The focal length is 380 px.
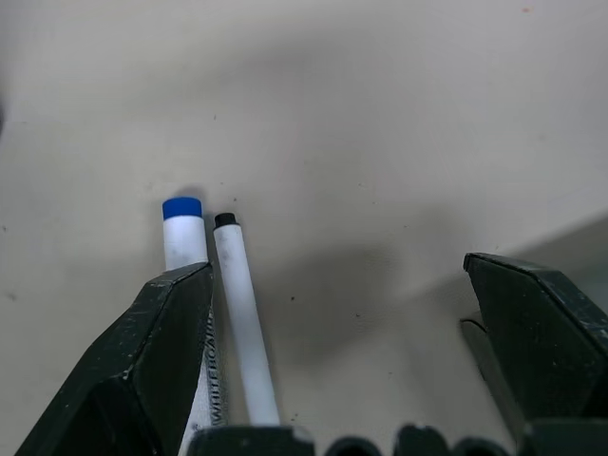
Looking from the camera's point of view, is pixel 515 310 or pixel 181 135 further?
pixel 181 135

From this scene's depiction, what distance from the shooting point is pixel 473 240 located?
0.12 m

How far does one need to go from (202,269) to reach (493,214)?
0.10m

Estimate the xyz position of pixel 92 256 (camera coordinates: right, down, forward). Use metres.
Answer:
(-0.071, 0.009, 0.126)

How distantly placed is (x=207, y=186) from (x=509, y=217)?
105mm

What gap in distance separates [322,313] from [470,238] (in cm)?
5.6

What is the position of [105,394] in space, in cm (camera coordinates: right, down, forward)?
(-3.1, 2.6, 5.8)

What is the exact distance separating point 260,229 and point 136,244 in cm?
4.3

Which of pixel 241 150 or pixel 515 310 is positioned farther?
pixel 241 150

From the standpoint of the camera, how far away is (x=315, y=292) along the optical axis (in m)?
0.12

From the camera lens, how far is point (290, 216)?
0.13 meters

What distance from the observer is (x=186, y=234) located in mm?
114

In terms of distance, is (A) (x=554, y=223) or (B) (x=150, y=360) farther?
(A) (x=554, y=223)

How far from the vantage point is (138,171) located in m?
0.13

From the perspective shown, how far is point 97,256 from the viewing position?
12.6 cm

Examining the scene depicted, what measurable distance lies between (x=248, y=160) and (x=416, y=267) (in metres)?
0.07

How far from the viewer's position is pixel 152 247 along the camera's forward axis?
128mm

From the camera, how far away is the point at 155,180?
0.13 metres

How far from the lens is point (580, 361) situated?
0.202 ft

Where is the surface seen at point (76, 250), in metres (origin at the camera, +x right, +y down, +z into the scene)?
(-0.077, 0.007, 0.126)

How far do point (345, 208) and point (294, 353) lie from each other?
0.05m
